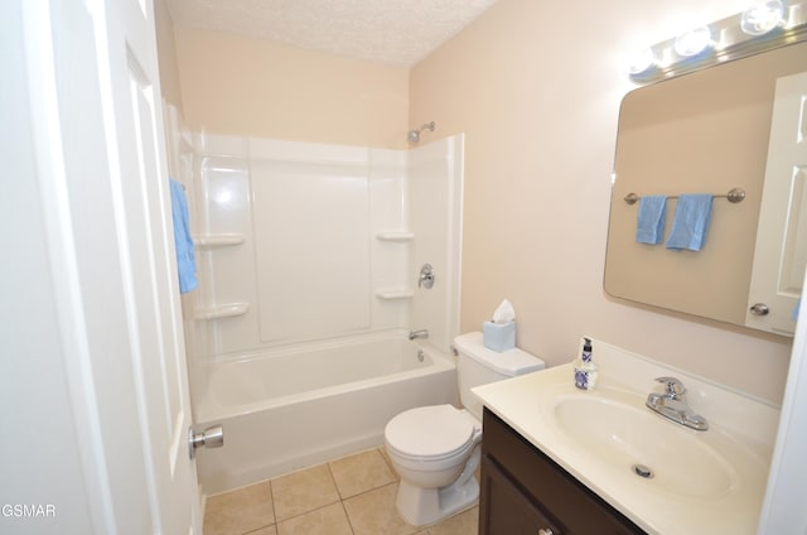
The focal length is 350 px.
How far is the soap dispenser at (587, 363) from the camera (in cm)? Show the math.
Endpoints: (585, 337), (585, 390)
True size: about 19.2 cm
Size in pixels = 390 - 337 = 53 px
Depth = focal length * true size / size in pixels = 350 * 19.2 / 53 = 126.8 cm
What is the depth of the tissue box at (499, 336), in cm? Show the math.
Endpoints: (482, 336), (516, 336)
True size: about 16.7 cm
Size in pixels = 516 - 482 = 34 px
Depth = focal length * true size / size in pixels = 350 * 16.7 / 34 = 171.9 cm
